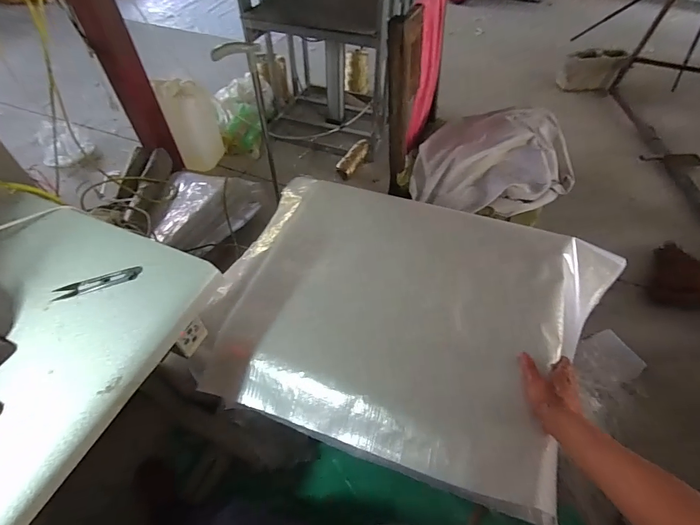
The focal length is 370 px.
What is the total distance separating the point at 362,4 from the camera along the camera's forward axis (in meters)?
1.634

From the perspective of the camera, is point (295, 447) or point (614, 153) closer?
point (295, 447)

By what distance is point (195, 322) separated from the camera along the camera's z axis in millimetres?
618

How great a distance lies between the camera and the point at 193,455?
93.2 centimetres

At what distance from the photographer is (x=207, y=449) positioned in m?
0.941

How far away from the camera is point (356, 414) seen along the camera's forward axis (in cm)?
58.0

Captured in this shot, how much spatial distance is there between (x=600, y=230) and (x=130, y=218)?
2060 mm

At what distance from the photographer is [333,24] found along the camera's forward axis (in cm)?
168.4

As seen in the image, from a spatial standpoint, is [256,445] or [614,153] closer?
[256,445]

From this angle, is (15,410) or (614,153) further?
(614,153)

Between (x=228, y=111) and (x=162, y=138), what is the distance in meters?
0.395

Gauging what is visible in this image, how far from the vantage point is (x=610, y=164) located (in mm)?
1789

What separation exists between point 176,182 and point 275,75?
90.1cm

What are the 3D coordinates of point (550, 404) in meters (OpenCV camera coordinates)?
(0.287, 0.203, 0.523)

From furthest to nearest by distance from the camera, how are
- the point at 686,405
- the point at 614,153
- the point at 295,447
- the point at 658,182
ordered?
the point at 614,153
the point at 658,182
the point at 686,405
the point at 295,447

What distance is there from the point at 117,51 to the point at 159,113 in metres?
0.253

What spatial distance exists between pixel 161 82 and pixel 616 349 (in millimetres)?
1933

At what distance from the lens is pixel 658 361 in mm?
1430

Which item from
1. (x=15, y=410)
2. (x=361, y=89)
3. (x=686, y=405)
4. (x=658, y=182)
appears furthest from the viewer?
(x=361, y=89)

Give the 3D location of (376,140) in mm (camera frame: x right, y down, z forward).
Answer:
(125, -584, 1749)

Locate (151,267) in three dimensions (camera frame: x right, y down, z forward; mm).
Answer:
(-279, 7, 514)

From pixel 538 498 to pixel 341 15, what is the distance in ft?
6.162

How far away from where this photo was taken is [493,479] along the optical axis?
503mm
